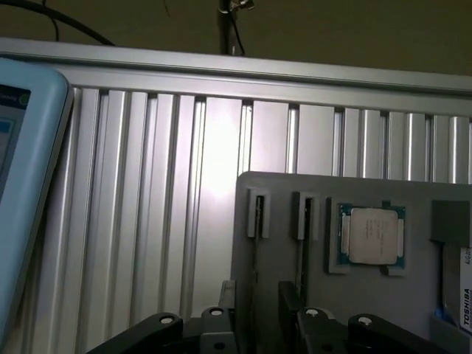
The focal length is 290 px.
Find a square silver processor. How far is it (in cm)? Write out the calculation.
Location: (372, 240)
Edge pixels: (341, 236), (402, 236)
Size in pixels = 402 - 341 = 61 px
Physical size ~ 4.8 cm
Distance = focal length * physical size / size in pixels = 290 * 4.8 / 61 = 22.8 cm
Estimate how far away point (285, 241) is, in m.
0.231
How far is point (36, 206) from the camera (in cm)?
20.3
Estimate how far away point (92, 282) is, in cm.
23.0
